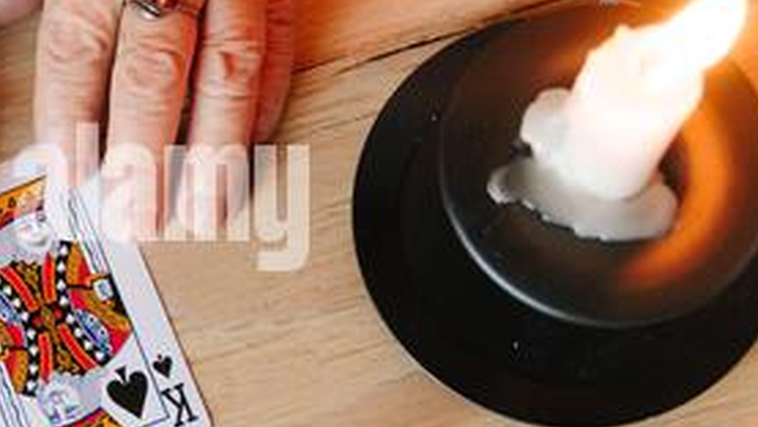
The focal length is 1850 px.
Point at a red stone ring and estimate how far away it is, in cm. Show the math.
Pixel: (160, 1)
Edge pixels: (124, 1), (198, 9)
Size in the image = √((198 - 124)² + (9 - 1)²) = 74 px
True size ≈ 2.0 cm
Depth = focal length · true size / size in the image = 1850 · 2.0 / 74 = 50.0 cm
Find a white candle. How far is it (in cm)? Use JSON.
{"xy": [619, 124], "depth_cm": 38.5}
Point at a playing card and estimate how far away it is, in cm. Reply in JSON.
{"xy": [58, 343], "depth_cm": 49.5}
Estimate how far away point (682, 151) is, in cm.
41.3
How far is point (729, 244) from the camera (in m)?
0.40
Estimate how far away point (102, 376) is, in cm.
49.4
